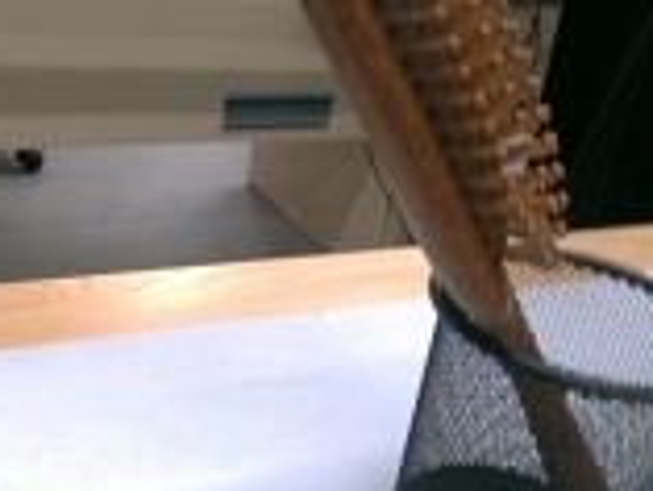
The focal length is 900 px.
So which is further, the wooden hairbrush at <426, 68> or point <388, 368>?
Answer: Point <388, 368> is deeper.
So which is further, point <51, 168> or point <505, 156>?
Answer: Point <51, 168> is deeper.
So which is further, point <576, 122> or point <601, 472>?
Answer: Point <576, 122> is deeper.
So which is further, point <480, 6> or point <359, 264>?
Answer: Point <359, 264> is deeper.
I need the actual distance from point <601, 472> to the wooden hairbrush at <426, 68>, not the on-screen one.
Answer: About 12.1cm, straight-line.
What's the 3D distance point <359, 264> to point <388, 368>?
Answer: I get 15.2cm.
